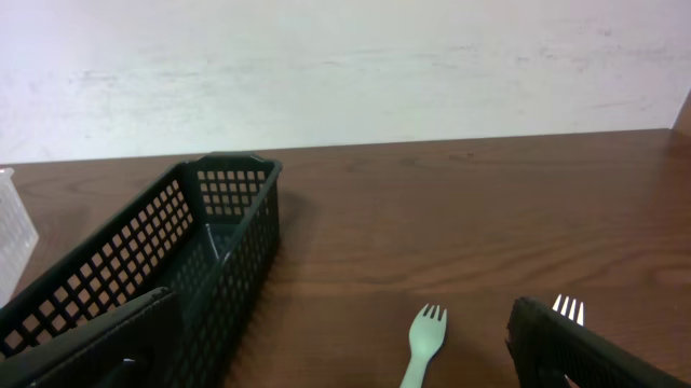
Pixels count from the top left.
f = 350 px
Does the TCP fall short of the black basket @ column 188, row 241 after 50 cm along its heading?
No
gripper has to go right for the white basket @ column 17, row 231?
No
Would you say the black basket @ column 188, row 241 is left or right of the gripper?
Left
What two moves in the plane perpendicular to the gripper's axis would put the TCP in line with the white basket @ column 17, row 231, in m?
Left 0.351 m and down 0.122 m
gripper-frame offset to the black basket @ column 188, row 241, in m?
Left 0.176 m, down 0.145 m and forward 0.264 m
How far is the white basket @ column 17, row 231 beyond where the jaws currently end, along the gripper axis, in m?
Approximately 0.249 m
